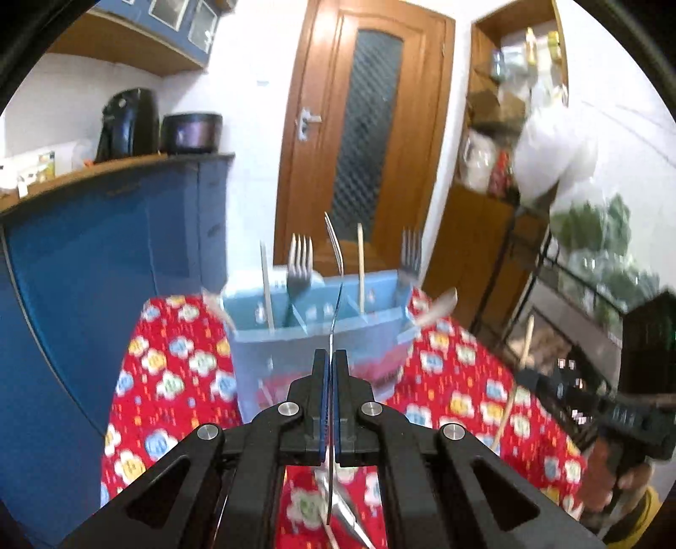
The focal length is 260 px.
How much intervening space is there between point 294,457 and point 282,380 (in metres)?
0.139

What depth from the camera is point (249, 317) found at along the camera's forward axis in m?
0.228

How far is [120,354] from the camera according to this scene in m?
0.513

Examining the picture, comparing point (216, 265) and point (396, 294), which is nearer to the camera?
point (396, 294)

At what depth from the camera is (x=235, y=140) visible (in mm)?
1180

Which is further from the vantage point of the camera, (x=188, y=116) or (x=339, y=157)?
(x=339, y=157)

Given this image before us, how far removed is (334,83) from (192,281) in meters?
1.205

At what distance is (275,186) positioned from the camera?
4.372ft

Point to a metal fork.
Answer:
[339, 261]

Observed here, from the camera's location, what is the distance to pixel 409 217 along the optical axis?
4.763ft

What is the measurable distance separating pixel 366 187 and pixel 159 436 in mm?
1417

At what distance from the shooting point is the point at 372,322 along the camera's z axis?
207 mm

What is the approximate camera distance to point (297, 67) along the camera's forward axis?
3.222ft

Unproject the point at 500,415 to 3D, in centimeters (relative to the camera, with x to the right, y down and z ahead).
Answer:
(23.3, 17.6, 27.7)

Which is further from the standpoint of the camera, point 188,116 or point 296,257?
point 188,116

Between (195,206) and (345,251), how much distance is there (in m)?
0.891

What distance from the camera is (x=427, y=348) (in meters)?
0.401

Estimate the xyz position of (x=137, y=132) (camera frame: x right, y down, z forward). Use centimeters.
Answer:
(-67.9, -54.7, 59.1)
